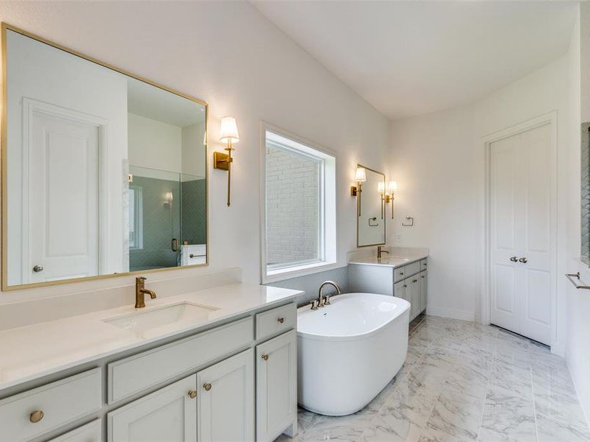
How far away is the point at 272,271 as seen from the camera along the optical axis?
2.69 meters

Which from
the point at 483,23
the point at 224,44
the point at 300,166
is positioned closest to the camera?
the point at 224,44

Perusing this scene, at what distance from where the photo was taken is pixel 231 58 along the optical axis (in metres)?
2.17

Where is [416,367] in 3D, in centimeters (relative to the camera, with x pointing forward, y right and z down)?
(284, 110, 134)

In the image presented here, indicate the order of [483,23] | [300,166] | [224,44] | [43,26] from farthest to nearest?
[300,166] > [483,23] > [224,44] > [43,26]

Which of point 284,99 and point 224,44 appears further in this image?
point 284,99

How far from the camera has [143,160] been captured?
5.57 feet

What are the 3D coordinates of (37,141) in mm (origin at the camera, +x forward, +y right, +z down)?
(1299, -1068, -332)

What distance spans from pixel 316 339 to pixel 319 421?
54cm

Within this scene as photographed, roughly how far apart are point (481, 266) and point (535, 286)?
679 millimetres

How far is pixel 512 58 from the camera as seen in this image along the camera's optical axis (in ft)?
10.2

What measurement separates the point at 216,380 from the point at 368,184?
3.27 m

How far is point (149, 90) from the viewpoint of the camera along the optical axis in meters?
1.71

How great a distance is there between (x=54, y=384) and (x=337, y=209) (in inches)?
111

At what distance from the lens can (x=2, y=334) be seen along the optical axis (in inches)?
45.4

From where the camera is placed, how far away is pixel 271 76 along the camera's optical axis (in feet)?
8.30

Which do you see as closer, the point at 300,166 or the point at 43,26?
the point at 43,26

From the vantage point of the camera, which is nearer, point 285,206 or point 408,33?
point 408,33

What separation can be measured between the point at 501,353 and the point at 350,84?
3.30 m

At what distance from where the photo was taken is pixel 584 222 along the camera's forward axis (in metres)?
2.34

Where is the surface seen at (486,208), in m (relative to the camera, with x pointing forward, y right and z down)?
(4.03, 2.47, -0.17)

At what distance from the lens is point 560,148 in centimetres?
314

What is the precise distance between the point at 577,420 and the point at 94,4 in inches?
147
